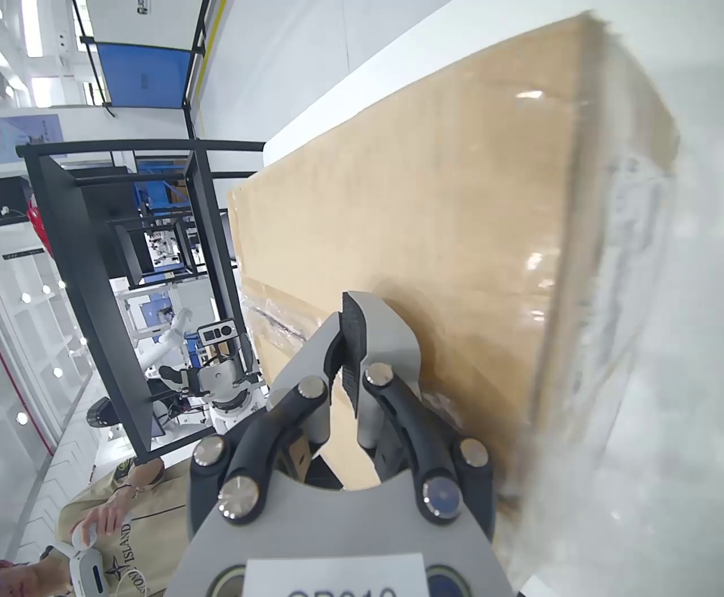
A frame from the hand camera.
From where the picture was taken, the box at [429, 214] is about 9.1 cm away.
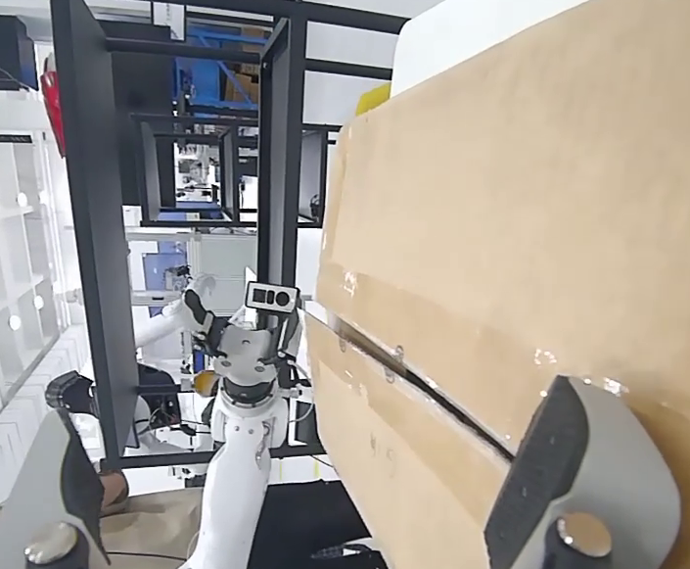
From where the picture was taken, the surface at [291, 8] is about 76.9 cm away.
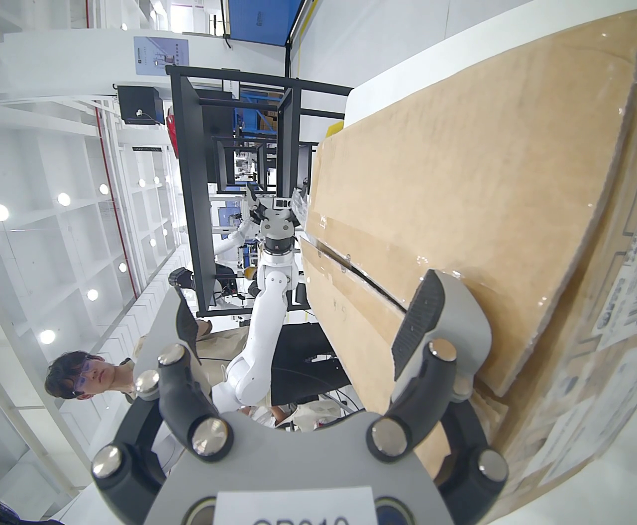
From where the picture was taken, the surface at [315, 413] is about 139.7 cm away.
